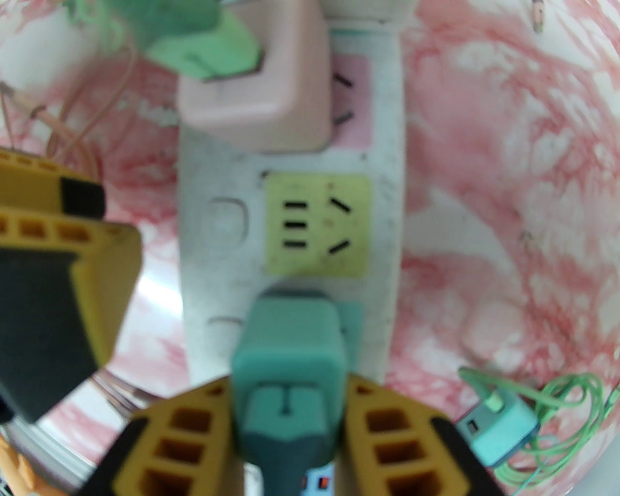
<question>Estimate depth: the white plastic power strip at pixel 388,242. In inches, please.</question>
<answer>4.0 inches.</answer>
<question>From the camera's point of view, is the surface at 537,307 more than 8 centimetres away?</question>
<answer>Yes.</answer>
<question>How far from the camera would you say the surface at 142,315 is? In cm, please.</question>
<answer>I'd say 14.8 centimetres.</answer>
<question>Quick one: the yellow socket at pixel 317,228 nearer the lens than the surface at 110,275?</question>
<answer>No.</answer>
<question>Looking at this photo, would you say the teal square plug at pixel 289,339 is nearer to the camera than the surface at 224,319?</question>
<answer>Yes.</answer>
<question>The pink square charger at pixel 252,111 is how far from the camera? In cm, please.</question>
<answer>Approximately 5.4 centimetres.</answer>
